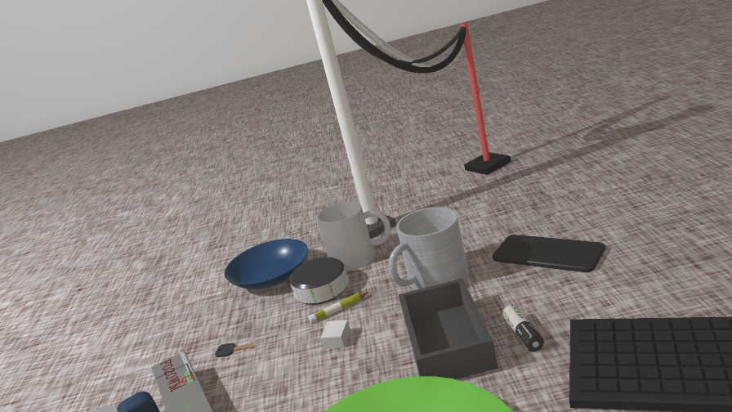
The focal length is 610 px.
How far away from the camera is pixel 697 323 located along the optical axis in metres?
0.644

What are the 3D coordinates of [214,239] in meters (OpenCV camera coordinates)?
(-0.300, 0.065, 1.208)

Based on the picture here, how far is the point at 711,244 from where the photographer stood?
2.607ft

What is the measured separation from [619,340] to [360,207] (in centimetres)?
43.7

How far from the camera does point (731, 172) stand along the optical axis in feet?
3.133

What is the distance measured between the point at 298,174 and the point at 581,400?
963 millimetres

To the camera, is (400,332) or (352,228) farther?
(352,228)

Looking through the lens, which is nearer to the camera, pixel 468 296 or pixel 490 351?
pixel 490 351

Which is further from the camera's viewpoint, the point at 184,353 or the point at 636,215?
the point at 636,215

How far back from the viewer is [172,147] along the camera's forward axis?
1986mm

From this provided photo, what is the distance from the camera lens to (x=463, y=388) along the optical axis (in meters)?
0.635

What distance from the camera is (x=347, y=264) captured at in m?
0.956

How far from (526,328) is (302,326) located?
0.312 meters

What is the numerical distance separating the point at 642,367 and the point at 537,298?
0.609 feet

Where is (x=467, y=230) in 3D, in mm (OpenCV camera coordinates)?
(165, 40, 988)

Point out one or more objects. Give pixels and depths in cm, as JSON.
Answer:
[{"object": "marker", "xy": [336, 307], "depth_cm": 85.6}, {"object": "bowl", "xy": [266, 264], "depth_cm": 103.8}, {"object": "battery", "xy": [523, 328], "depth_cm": 70.0}, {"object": "mug", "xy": [430, 249], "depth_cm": 81.7}]

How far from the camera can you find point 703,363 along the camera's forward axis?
0.592m

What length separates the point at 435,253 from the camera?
0.819 m
